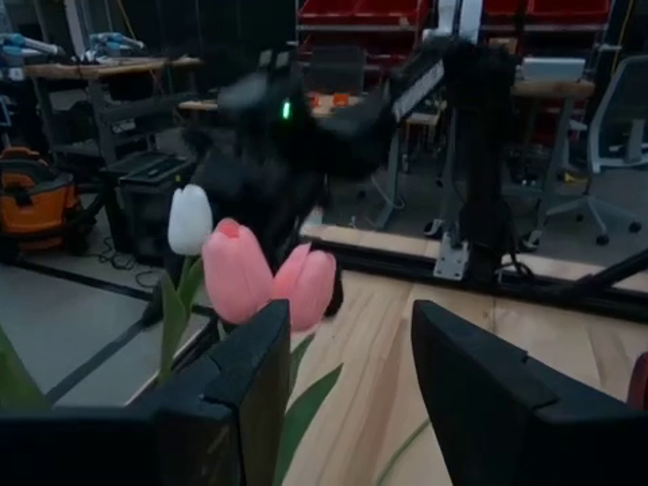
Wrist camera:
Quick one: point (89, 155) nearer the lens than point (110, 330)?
no
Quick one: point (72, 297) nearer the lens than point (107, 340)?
no
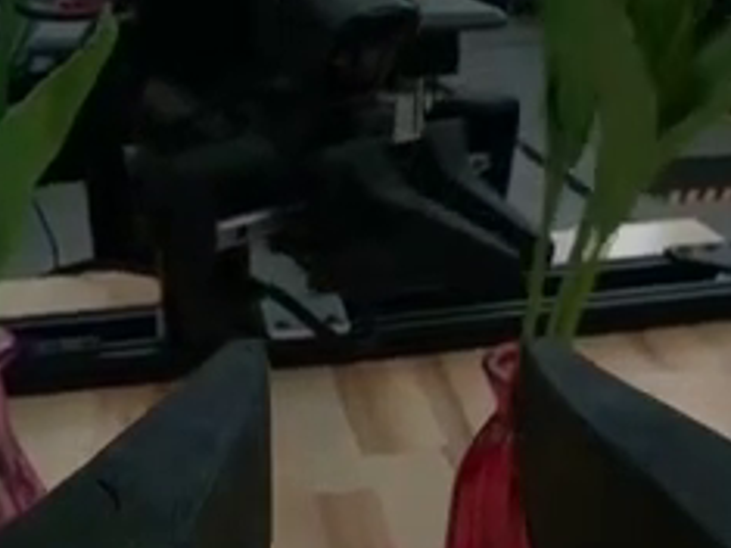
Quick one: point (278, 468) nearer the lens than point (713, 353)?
yes
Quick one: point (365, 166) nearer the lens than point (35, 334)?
yes
